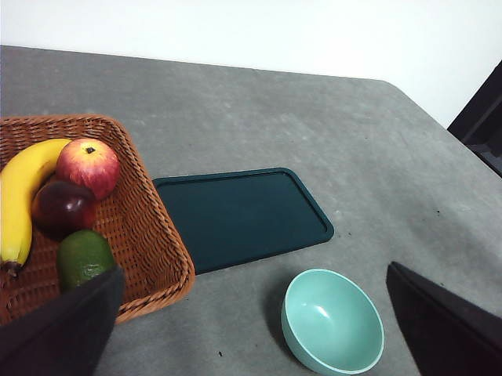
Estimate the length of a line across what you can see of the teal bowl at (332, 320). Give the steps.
True span ≈ 12.2 cm
Opposite edges: (281, 322), (382, 322)
Span in pixels = 382 − 281 = 101 px
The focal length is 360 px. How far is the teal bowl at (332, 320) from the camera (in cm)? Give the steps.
Depth = focal length × true span ÷ span in pixels = 360 × 12.2 ÷ 101 = 43.5 cm
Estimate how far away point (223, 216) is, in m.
0.521
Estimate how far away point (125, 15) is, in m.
0.687
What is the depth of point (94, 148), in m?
0.422
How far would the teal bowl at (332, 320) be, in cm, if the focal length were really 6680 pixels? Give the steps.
Depth = focal length × true span ÷ span in pixels = 6680 × 12.2 ÷ 101 = 806.9 cm
